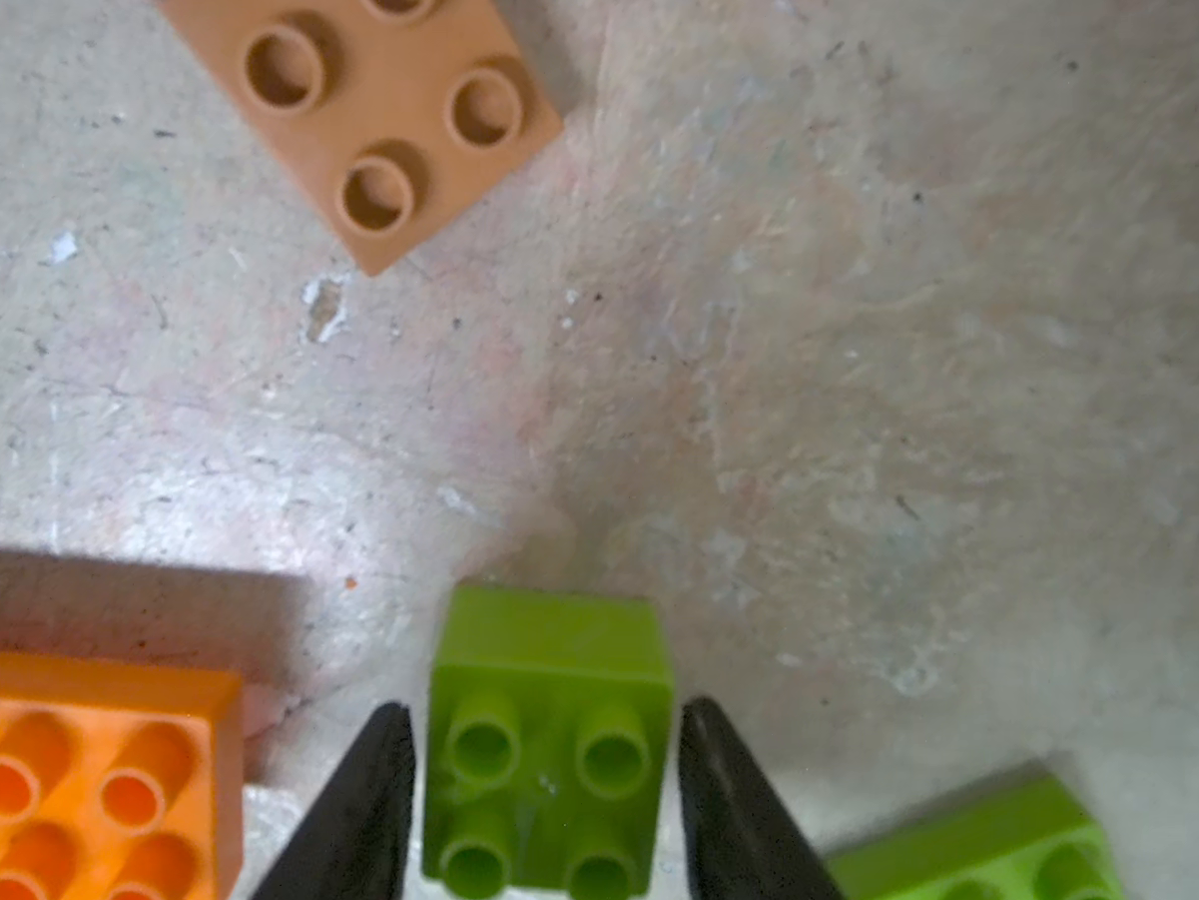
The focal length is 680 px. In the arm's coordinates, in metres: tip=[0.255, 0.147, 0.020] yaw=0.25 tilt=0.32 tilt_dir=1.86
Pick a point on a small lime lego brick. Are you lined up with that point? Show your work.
Small lime lego brick: at (545, 798)
Spot straight below the gripper: (544, 742)
Gap right in the picture ≈ 0.001 m
Gap up in the picture ≈ -0.001 m
Picture right, in the arm's axes = (cos(yaw), sin(yaw)) = (cos(0.25), sin(0.25)) = (0.969, 0.247)
Picture up, in the arm's axes = (-sin(yaw), cos(yaw)) = (-0.247, 0.969)
Move = gap right × picture right + gap up × picture up = 0.001 × (0.969, 0.247) + (-0.001) × (-0.247, 0.969) = (0.001, -0.001) m
Target = tip + move = (0.255, 0.147) + (0.001, -0.001) = (0.256, 0.146) m
Distance to move = √(0.001² + (-0.001)²) = 0.001 m
Lined up (within 0.02 m)? 0.001 < 0.02, so yes
